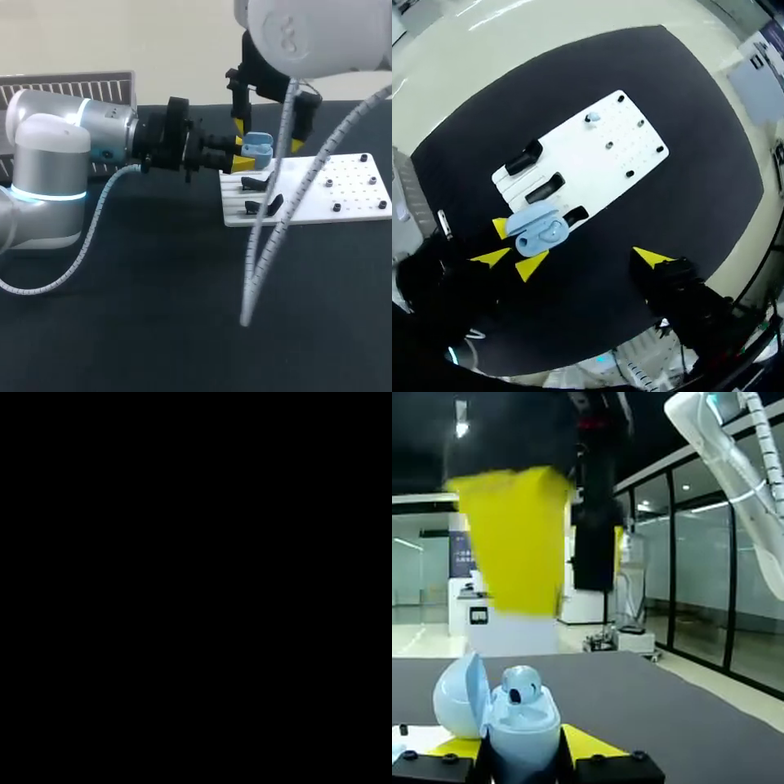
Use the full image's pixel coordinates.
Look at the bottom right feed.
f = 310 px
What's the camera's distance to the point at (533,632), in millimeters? 2507
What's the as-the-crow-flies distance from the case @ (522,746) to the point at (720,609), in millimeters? 3119
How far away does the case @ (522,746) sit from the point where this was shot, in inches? 3.8
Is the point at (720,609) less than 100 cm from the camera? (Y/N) N.
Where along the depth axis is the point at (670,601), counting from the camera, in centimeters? 359.2
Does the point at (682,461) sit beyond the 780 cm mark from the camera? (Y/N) N.
